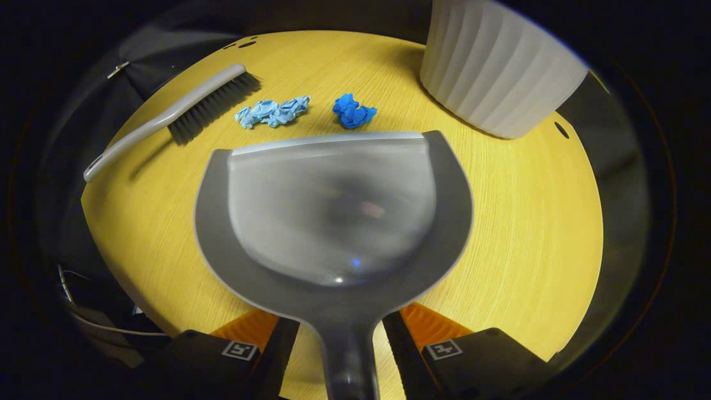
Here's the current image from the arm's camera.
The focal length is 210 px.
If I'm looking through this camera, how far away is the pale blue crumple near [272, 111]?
0.194 m.
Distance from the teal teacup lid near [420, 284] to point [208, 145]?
Not visible.
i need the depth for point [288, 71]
0.246 m.
